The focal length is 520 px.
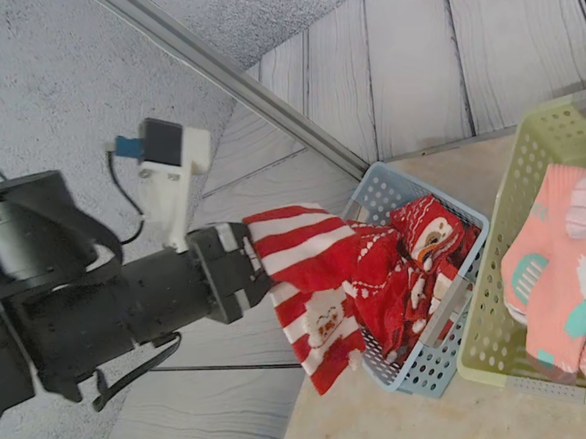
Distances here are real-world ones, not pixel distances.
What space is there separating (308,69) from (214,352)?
41.8cm

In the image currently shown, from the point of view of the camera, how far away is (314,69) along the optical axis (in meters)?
0.801

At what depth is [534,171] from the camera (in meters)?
0.540

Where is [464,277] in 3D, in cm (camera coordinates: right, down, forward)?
(17.9, 5.7, 52.1)

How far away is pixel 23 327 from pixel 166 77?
533mm

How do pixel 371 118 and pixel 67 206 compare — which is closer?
pixel 67 206

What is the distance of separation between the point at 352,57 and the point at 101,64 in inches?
12.98

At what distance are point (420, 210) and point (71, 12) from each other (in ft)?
1.660

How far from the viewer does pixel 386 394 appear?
66.2 cm

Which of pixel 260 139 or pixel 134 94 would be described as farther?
pixel 260 139

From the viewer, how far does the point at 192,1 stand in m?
0.788

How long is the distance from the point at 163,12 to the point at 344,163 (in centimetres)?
33.8

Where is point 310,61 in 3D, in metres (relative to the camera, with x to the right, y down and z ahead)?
(0.034, -0.206, 0.793)

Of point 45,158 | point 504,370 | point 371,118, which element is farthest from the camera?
point 371,118

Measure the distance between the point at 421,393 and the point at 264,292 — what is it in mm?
257

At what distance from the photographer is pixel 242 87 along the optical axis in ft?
2.843

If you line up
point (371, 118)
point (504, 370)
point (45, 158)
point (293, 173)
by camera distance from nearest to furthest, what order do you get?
point (504, 370) < point (45, 158) < point (371, 118) < point (293, 173)

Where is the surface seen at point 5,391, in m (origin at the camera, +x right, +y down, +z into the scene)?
(-0.168, 0.102, 0.376)

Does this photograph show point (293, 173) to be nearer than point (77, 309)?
No

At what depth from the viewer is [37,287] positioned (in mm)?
376

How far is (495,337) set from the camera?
0.497m

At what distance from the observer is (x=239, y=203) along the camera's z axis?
34.65 inches

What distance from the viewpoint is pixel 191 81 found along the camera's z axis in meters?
0.868
